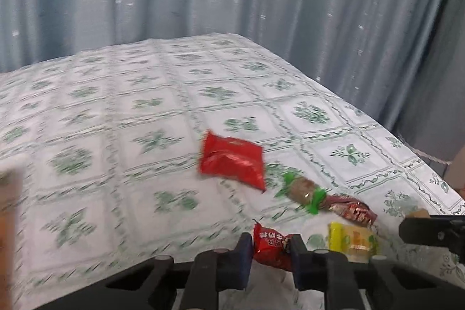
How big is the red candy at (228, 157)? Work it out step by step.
Actual size ≈ 5.8 cm
Opposite edges: (202, 150), (263, 168)
Apparent size = sqrt((263 - 202)^2 + (168 - 150)^2) = 64 px
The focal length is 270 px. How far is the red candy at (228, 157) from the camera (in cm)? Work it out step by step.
Depth = focal length * actual size / apparent size = 270 * 5.8 / 64 = 24.5 cm
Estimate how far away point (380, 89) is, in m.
1.176
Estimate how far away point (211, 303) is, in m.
0.067
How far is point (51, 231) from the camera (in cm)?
16.1
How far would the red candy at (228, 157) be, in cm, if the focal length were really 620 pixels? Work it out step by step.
Depth = focal length * actual size / apparent size = 620 * 5.8 / 64 = 56.2 cm
